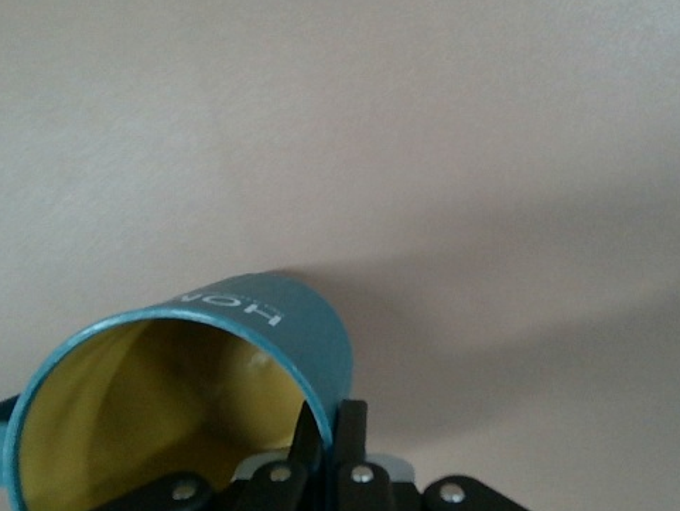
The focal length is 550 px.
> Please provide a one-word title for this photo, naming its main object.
Mug
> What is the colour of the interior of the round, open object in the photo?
The interior of the object is yellow.
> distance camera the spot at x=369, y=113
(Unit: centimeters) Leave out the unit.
22.8
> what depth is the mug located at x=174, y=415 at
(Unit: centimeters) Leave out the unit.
22.2
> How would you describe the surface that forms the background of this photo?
A plain, pale greyish surface
